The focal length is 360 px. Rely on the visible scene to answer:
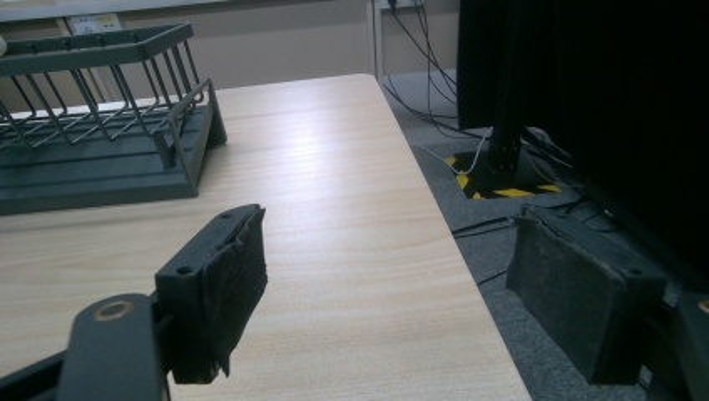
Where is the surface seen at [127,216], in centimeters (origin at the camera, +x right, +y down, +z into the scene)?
(-15.4, 1.0, 24.8)

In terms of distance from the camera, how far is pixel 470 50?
131.7 centimetres

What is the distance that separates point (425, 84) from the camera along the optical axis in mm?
1669

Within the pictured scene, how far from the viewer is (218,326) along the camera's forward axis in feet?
0.23

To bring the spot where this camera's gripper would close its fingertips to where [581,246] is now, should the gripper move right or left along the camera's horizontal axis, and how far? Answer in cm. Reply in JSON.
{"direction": "right", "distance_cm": 3.6}

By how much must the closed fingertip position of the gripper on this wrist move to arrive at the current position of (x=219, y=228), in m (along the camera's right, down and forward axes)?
(-0.040, -0.002, -0.028)

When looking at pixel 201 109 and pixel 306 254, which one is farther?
pixel 201 109

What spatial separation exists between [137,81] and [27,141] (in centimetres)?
153.8

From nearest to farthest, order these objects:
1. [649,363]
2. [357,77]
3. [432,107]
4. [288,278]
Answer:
[649,363] → [288,278] → [357,77] → [432,107]

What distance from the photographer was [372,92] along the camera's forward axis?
0.43 meters

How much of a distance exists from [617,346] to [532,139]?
1586 millimetres

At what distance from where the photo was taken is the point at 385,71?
1.61 meters

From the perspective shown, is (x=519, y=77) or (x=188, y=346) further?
(x=519, y=77)

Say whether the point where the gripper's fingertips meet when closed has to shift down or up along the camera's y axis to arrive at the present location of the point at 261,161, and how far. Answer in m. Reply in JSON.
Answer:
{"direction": "up", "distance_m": 0.042}

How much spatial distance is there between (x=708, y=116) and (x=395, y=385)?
3.511ft

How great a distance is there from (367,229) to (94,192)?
195 millimetres

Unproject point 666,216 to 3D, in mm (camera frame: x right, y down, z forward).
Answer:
(848, 39, 974)

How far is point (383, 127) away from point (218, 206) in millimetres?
172

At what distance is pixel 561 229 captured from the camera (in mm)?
78

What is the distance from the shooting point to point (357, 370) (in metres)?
0.14

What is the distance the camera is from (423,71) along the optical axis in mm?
1626

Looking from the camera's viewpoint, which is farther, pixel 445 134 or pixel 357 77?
pixel 445 134

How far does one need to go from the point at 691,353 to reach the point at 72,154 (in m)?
0.36

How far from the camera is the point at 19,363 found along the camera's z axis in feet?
0.52

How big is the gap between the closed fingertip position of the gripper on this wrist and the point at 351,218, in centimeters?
11.8

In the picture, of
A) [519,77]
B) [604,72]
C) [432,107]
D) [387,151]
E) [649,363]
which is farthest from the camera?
[432,107]

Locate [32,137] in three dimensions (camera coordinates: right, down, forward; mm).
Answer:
(-277, -55, 312)
